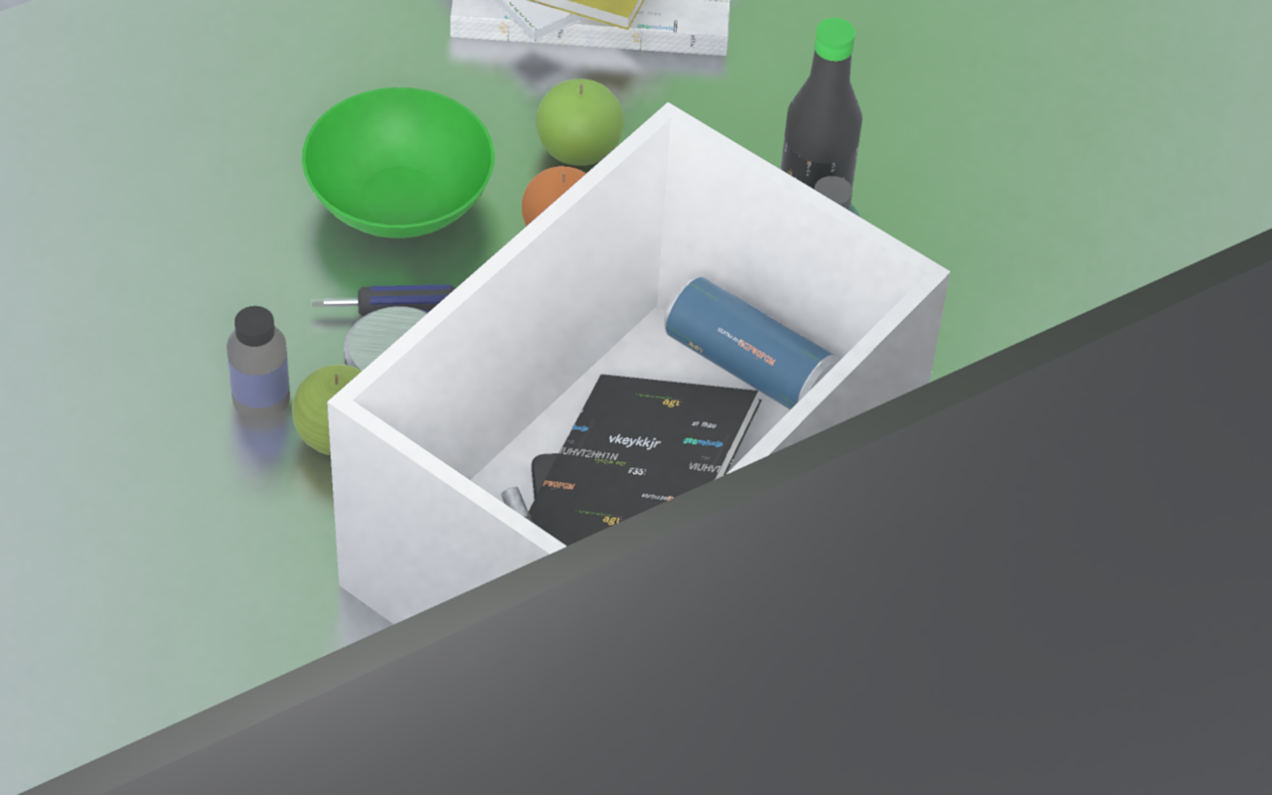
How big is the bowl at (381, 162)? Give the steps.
Actual size ≈ 15.7 cm
Edges: (302, 162), (494, 162)
Size in pixels = 494 - 302 = 192 px
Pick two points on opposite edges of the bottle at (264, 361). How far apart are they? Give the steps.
Actual size ≈ 4.4 cm
Edges: (229, 365), (286, 360)
Size in pixels = sqrt((286 - 229)^2 + (365 - 360)^2) = 57 px
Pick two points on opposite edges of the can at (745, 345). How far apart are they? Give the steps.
Actual size ≈ 5.2 cm
Edges: (729, 373), (764, 314)
Size in pixels = sqrt((764 - 729)^2 + (373 - 314)^2) = 69 px
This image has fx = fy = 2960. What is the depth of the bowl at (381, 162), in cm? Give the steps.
Depth = focal length * actual size / size in pixels = 2960 * 15.7 / 192 = 242.0 cm
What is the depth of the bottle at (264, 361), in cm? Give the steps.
Depth = focal length * actual size / size in pixels = 2960 * 4.4 / 57 = 228.5 cm
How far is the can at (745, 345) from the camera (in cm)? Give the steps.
Depth = focal length * actual size / size in pixels = 2960 * 5.2 / 69 = 223.1 cm
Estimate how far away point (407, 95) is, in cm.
246.5
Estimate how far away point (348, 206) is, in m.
2.437
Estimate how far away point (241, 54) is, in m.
2.552
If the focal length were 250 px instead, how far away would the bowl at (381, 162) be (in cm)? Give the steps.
Depth = focal length * actual size / size in pixels = 250 * 15.7 / 192 = 20.4 cm
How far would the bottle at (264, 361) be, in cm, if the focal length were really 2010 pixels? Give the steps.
Depth = focal length * actual size / size in pixels = 2010 * 4.4 / 57 = 155.2 cm
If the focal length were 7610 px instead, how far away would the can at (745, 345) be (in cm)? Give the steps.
Depth = focal length * actual size / size in pixels = 7610 * 5.2 / 69 = 573.5 cm
